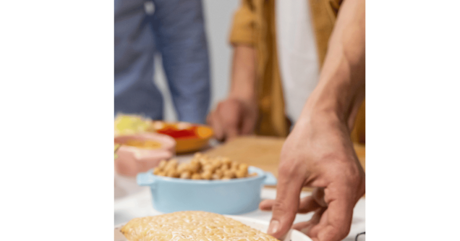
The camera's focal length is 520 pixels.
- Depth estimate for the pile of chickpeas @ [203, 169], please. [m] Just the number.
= 0.645
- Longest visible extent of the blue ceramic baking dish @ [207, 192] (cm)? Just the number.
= 16.5
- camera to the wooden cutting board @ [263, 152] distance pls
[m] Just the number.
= 0.985
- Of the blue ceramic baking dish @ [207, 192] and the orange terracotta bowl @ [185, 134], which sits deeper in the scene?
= orange terracotta bowl
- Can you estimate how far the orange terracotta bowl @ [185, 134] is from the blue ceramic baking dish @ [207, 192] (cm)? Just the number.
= 44.6
